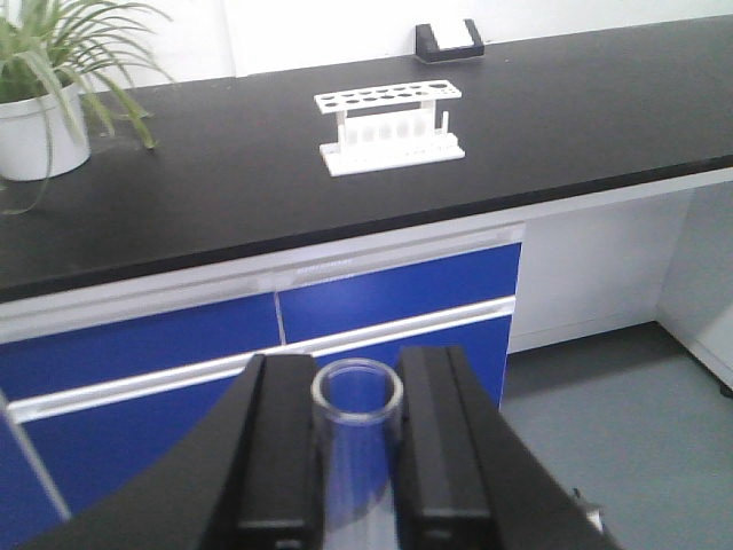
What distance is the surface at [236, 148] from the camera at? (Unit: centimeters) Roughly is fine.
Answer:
96 cm
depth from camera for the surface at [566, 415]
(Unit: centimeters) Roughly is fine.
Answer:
142 cm
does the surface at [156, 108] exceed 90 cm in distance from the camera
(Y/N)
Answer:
Y
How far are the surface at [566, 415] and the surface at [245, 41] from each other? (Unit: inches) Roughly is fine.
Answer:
46 in
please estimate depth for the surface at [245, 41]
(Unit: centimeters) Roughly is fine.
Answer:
128 cm
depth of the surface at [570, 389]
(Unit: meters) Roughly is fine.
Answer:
1.49 m
